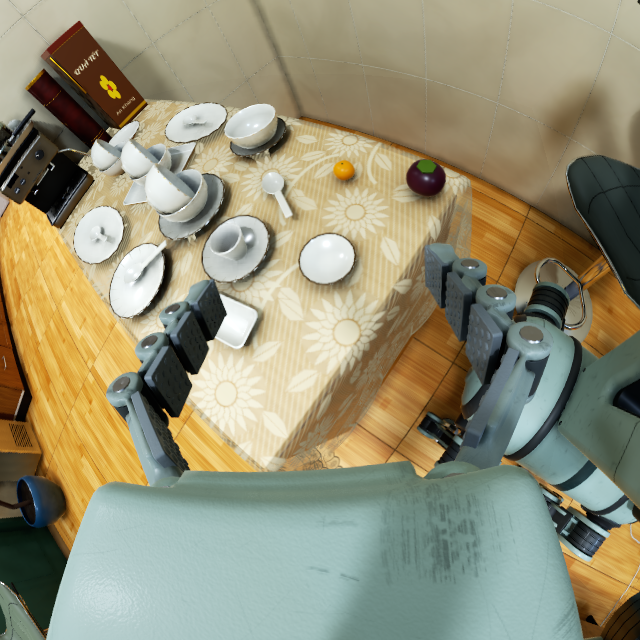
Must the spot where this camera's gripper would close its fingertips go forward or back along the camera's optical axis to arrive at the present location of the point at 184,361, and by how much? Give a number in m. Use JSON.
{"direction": "back", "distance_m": 0.027}

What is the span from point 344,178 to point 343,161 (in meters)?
0.03

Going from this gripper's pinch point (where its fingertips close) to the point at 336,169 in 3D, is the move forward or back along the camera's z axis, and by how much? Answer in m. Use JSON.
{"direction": "forward", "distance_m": 0.300}

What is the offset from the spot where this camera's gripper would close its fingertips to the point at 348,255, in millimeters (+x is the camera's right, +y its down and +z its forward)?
(39, -71, 271)

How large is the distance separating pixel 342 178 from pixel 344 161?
0.092ft

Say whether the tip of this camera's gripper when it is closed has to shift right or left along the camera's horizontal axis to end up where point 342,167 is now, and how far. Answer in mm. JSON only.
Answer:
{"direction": "right", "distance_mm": 35}

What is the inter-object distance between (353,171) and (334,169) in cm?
3.0

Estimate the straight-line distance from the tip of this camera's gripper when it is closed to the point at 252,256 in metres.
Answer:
0.34

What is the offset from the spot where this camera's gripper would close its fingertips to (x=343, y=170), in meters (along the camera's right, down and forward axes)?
(0.036, -0.213, 0.295)

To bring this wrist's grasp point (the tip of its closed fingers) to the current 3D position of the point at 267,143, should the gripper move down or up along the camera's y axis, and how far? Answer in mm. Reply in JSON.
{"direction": "up", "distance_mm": 325}

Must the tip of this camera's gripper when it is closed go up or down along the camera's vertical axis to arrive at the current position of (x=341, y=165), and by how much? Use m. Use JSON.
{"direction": "up", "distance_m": 0.222}

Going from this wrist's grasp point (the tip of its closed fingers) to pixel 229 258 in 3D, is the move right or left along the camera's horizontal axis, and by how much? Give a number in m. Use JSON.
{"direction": "left", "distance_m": 0.136}

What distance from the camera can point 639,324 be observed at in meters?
0.85

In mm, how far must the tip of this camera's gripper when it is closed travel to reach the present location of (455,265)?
64

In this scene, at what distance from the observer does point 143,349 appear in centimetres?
10.8

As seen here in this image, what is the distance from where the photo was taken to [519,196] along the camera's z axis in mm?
1131

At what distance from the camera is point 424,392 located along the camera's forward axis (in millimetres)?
1041

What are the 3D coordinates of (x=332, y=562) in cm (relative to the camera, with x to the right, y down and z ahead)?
(0.2, 3.1, 3.2)

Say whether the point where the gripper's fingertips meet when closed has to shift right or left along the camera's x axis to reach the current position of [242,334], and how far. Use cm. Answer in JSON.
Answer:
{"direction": "left", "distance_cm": 10.8}

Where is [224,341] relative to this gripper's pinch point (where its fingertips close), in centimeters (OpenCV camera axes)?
(-13.2, 4.6, 27.2)
